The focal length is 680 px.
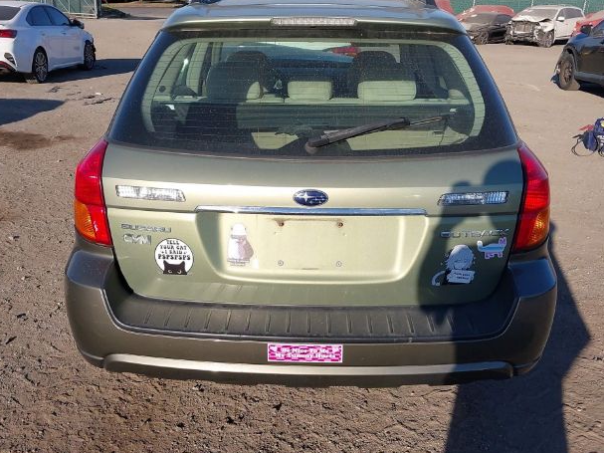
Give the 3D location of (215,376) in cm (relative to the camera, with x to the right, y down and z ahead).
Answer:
(-33, 58, 265)

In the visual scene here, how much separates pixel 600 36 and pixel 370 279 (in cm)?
1240

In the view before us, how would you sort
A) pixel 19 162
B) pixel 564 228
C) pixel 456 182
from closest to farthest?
pixel 456 182 < pixel 564 228 < pixel 19 162

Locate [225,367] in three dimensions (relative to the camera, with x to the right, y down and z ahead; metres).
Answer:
(-0.29, 0.54, 2.63)

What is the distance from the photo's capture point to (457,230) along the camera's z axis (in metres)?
2.63

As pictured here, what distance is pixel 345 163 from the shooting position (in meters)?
2.60

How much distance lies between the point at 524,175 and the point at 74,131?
25.2ft

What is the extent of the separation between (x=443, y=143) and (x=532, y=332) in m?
0.82

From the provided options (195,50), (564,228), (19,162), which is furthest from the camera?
(19,162)

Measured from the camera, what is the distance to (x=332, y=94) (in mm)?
2958

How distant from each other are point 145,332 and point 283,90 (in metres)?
1.19

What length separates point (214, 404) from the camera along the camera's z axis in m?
3.36

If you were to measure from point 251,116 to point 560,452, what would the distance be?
1.98 metres

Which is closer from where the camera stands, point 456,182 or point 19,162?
point 456,182

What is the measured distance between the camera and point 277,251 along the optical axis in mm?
2660

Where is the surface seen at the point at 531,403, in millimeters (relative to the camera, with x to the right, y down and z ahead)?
(1125, 865, 3382)

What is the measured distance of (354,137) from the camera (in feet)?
8.85

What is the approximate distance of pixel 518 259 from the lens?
2.75 metres

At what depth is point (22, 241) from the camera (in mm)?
5231

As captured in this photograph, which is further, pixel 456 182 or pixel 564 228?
pixel 564 228

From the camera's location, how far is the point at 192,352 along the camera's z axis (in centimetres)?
260

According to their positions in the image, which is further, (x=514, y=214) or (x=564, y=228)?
(x=564, y=228)

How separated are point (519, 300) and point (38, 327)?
2741mm
